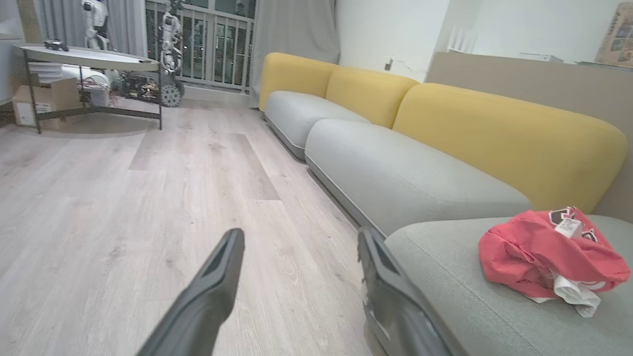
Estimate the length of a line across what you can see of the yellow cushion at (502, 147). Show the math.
Physical size ≈ 117.1 cm
Opposite edges: (394, 122), (615, 175)
Apparent size = √((615 − 394)² + (175 − 122)²) = 227 px
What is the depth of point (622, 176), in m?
1.074
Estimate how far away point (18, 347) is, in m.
0.588
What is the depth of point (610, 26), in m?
1.275
